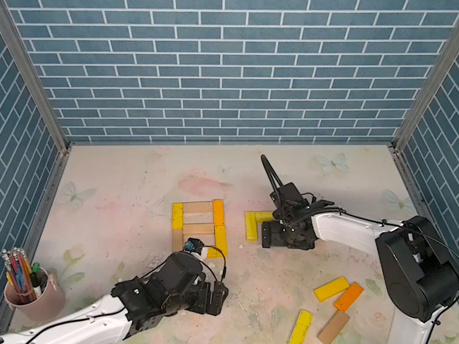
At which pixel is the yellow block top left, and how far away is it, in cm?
(177, 209), 104.7 cm
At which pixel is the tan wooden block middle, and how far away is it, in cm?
(177, 235), 99.6 cm
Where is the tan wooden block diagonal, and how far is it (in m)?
(188, 227), 1.012 m
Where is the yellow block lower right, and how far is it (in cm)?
(297, 334), 82.9 cm
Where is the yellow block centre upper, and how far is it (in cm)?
(221, 235), 99.4 cm
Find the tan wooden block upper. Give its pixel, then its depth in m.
(189, 207), 1.056 m
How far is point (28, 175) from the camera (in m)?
1.059
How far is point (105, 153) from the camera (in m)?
1.224
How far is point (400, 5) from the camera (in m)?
0.902
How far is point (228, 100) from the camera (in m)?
1.129
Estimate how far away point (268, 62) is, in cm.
102.7
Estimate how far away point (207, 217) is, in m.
1.043
